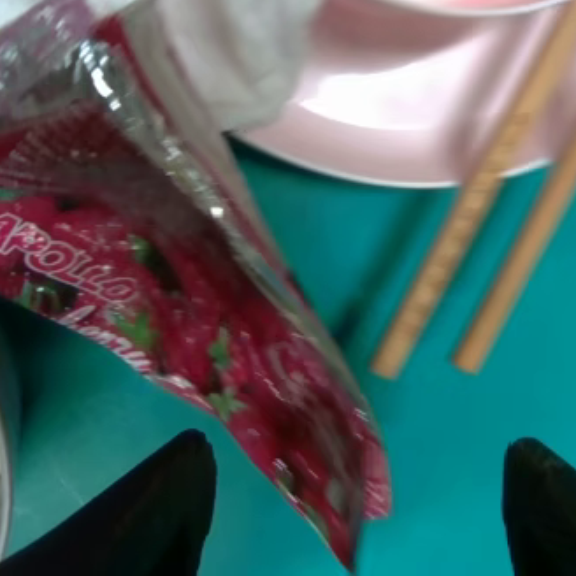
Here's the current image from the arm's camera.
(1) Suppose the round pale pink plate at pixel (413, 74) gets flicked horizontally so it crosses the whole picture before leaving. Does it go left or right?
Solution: left
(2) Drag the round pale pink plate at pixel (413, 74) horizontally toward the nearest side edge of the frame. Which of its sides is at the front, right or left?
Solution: right
